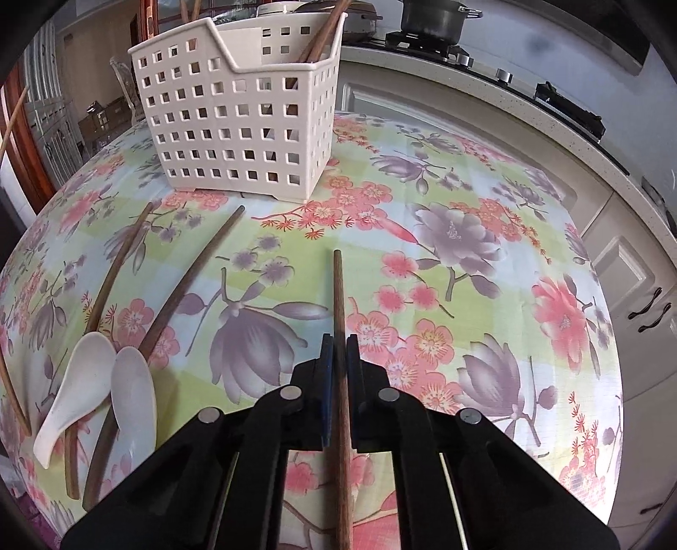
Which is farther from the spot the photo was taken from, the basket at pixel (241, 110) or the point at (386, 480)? the basket at pixel (241, 110)
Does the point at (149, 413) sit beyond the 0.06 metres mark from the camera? yes
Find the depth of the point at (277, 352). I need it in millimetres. about 129 millimetres
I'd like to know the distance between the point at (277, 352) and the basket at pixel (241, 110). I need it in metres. about 0.151 metres
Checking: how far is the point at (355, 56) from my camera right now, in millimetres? about 450 millimetres
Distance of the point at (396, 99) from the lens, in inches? about 19.7 inches
